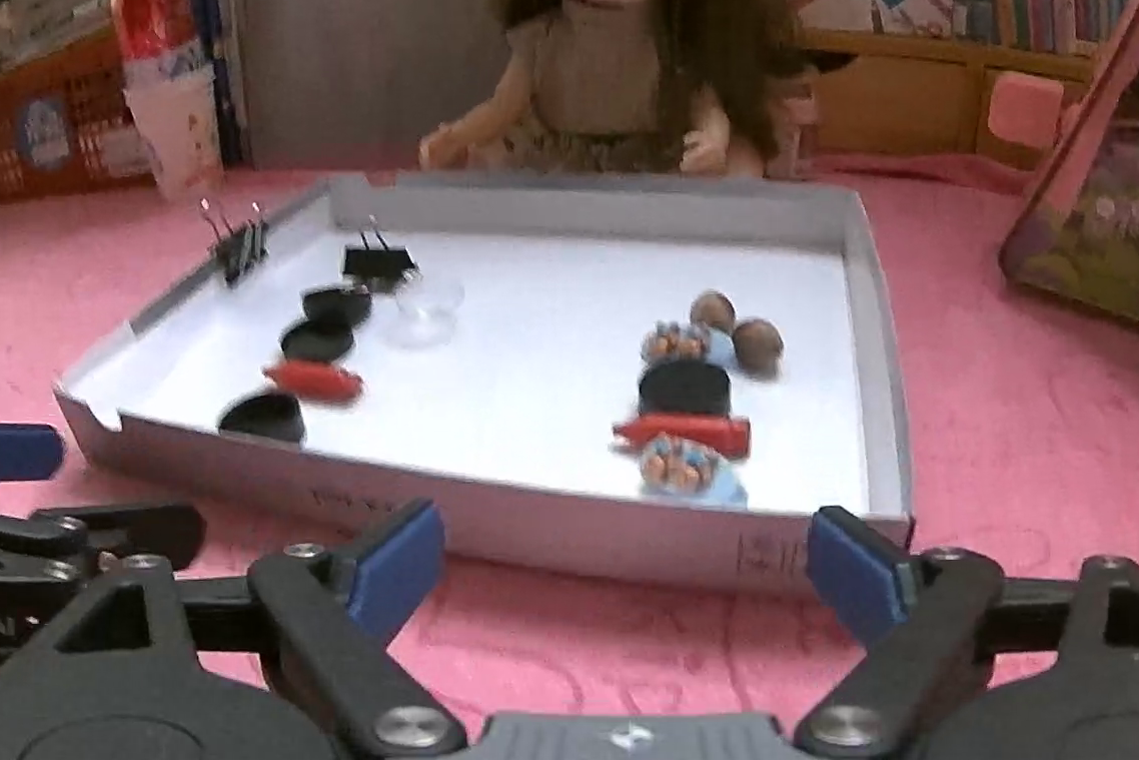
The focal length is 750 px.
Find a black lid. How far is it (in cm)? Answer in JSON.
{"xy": [685, 389], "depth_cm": 26.5}
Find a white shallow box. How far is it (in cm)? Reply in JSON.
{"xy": [593, 522], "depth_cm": 19.1}
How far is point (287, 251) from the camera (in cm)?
38.0
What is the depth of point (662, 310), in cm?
33.0
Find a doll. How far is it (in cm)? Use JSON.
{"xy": [613, 26], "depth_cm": 40.8}
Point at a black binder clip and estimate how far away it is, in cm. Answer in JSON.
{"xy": [379, 266], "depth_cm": 34.6}
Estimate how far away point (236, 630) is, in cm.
7.9
